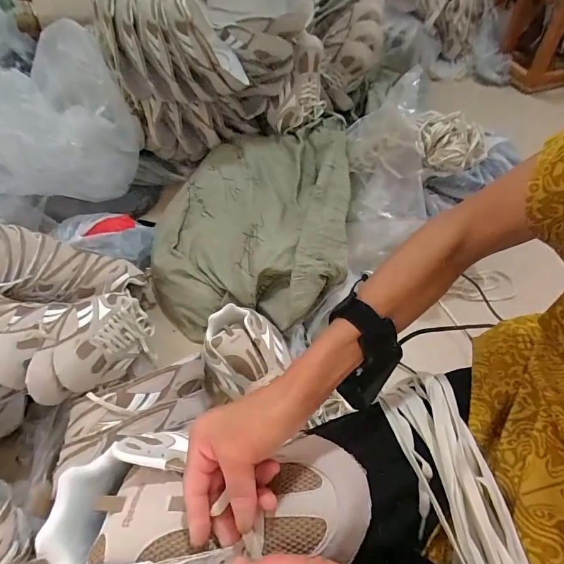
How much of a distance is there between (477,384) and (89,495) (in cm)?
35.5

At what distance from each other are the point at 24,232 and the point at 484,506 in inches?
35.90

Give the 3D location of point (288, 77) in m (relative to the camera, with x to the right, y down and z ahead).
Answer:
(0.018, -0.548, 0.984)

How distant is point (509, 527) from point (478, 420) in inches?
2.98

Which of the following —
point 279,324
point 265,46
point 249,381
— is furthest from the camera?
point 265,46

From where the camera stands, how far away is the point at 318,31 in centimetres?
116.9

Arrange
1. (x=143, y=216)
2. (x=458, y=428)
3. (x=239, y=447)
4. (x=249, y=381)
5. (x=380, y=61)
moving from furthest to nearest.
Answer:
(x=380, y=61) → (x=143, y=216) → (x=249, y=381) → (x=458, y=428) → (x=239, y=447)

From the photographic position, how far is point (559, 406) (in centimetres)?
26.4

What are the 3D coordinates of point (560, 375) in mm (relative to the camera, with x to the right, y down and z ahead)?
(218, 73, 286)

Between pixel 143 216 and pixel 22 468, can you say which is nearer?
pixel 22 468

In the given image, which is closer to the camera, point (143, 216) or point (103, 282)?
point (103, 282)

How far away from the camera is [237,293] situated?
2.597 feet

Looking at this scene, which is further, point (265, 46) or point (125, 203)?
point (125, 203)

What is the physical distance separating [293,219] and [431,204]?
32.7 centimetres

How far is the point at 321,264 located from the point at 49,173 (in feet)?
2.31

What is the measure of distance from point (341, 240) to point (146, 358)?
0.49 metres

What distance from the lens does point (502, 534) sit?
0.857 feet

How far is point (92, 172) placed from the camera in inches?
35.88

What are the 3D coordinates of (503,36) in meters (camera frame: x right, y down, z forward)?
(0.816, -0.904, 1.354)

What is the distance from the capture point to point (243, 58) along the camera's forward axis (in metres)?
0.93

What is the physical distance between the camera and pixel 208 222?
3.007 ft

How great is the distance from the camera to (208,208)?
0.93 m

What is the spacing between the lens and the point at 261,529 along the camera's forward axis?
0.27 meters
